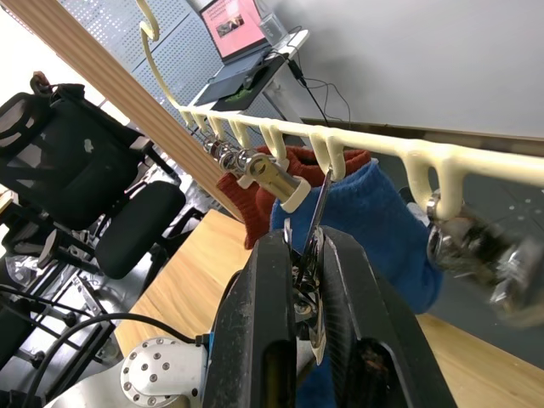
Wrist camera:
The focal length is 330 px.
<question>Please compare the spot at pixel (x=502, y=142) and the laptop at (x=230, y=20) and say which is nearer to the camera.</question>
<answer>The spot at pixel (x=502, y=142).</answer>
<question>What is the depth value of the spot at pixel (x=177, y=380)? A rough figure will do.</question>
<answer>26 cm.</answer>
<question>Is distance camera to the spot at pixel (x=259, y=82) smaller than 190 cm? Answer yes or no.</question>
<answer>Yes.</answer>
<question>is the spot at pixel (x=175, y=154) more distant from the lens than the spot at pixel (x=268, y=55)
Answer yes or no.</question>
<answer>No.</answer>
